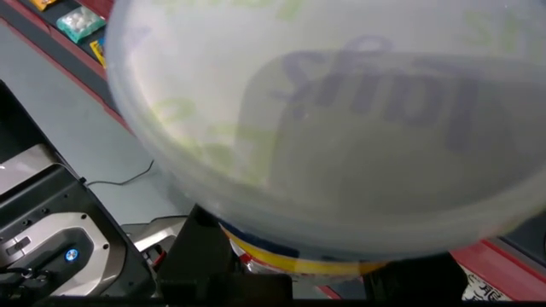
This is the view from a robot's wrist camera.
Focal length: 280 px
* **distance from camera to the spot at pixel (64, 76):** 150 cm
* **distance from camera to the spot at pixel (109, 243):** 40 cm
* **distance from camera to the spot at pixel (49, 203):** 43 cm
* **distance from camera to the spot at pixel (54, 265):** 39 cm
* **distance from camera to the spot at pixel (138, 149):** 133 cm
